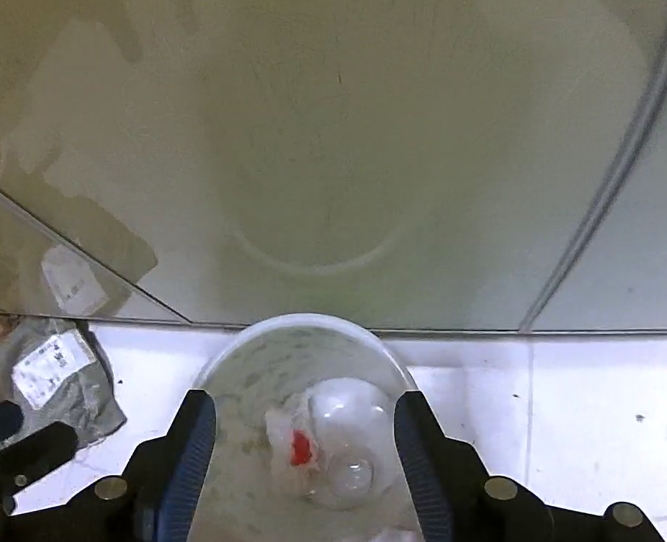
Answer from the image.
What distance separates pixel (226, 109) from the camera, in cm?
14.6 centimeters
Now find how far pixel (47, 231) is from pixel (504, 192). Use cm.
27.8 centimeters
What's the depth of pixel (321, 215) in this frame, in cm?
21.3 centimeters
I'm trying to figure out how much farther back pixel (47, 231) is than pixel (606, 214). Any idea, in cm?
7.6 centimeters
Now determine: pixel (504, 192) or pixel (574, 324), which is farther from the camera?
pixel (574, 324)
